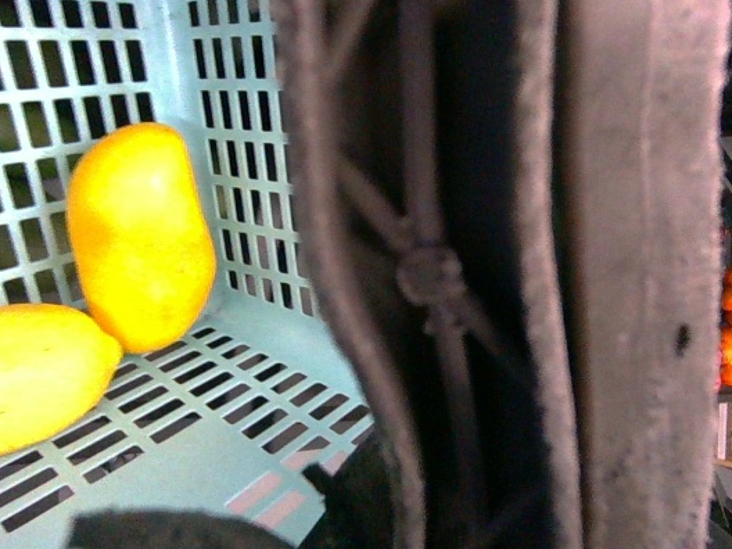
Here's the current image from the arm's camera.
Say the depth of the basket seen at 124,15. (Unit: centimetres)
About 27.9 centimetres
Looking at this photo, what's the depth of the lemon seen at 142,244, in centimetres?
About 25.0 centimetres
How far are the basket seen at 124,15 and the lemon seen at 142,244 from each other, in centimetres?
About 12.3 centimetres
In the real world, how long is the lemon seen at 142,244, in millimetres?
About 105 millimetres
